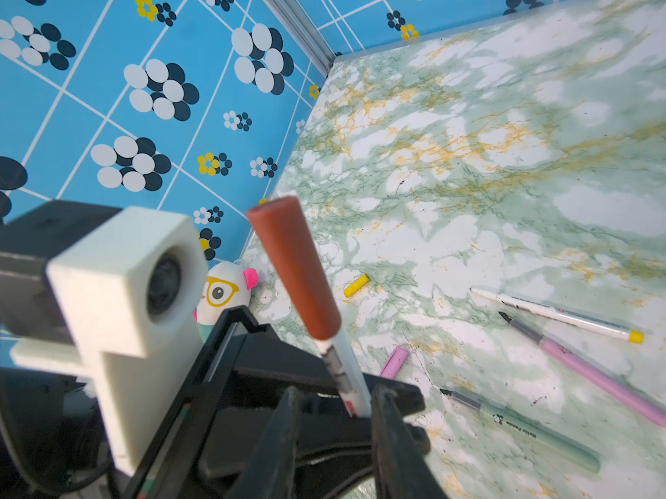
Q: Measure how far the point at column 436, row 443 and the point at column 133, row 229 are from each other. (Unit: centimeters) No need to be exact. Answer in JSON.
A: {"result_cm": 32}
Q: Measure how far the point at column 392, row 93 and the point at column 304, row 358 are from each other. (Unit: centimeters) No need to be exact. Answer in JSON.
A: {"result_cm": 49}
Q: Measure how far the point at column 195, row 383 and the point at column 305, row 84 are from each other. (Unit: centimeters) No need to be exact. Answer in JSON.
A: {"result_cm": 71}
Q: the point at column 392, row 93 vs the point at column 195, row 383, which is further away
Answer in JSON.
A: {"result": "point at column 392, row 93"}
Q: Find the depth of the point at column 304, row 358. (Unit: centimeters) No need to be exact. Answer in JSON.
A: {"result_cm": 13}
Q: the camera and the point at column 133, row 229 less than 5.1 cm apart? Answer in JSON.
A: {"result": false}
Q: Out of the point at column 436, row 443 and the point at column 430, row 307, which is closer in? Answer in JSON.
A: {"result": "point at column 436, row 443"}
